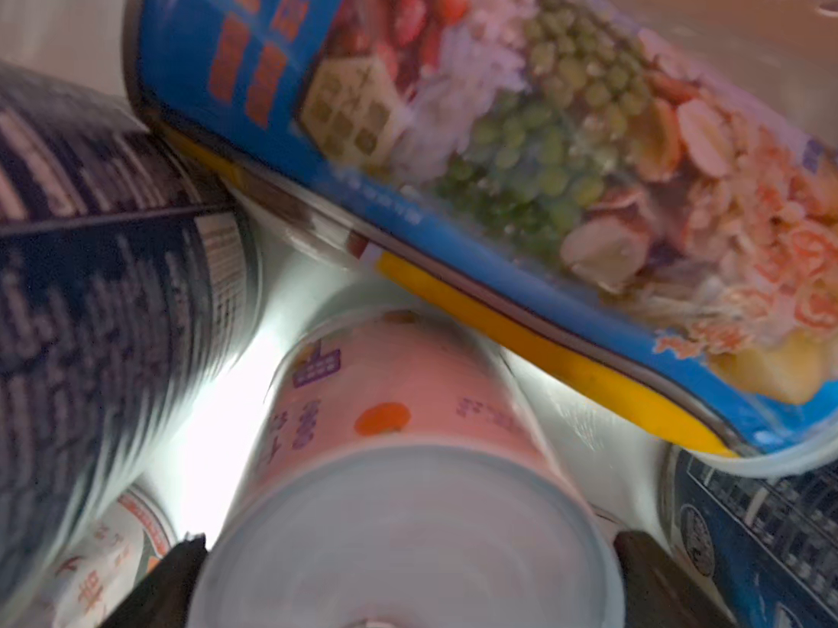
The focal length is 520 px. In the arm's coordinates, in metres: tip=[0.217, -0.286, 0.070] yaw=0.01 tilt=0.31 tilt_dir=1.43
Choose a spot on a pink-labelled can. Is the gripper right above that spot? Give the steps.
Pink-labelled can: at (411, 587)
Going straight down, the gripper lands at: (409, 561)
Error right in the image: about -0.001 m
Error up in the image: about 0.008 m, after correcting for the viewing angle (in raw pixels, the point is below the landing spot)
Image right, in the arm's axes = (cos(yaw), sin(yaw)) = (cos(0.01), sin(0.01)) = (1.000, 0.010)
Image up, in the arm's axes = (-sin(yaw), cos(yaw)) = (-0.010, 1.000)
Move = error right * image right + error up * image up = -0.001 * (1.000, 0.010) + 0.008 * (-0.010, 1.000) = (-0.001, 0.008) m
New position = tip + move = (0.217, -0.286) + (-0.001, 0.008) = (0.216, -0.278) m
Length of the move = sqrt((-0.001)^2 + 0.008^2) = 0.008 m
Lined up (within 0.02 m)? 0.008 < 0.02, so yes
